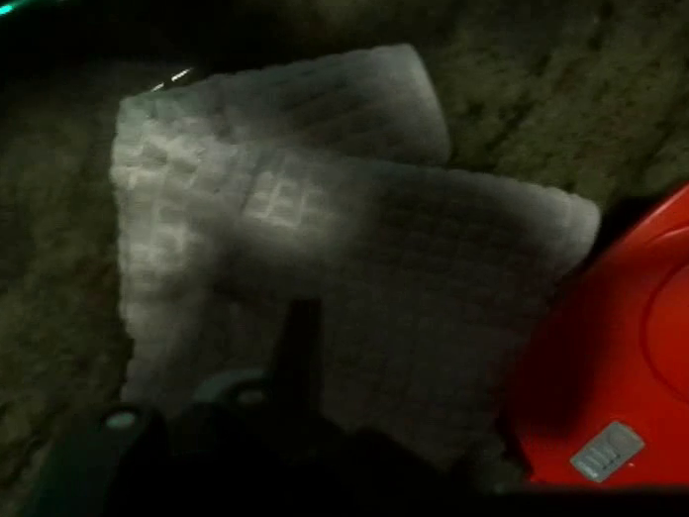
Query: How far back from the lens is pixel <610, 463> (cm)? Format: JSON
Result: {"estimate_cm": 35.6}
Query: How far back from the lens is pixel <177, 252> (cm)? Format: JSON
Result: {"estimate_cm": 35.0}
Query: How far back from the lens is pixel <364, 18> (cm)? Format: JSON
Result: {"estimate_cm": 37.7}
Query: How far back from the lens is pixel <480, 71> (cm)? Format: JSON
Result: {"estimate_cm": 39.4}
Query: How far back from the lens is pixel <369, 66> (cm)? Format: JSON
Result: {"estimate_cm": 35.8}
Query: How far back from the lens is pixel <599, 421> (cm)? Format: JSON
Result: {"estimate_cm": 35.2}
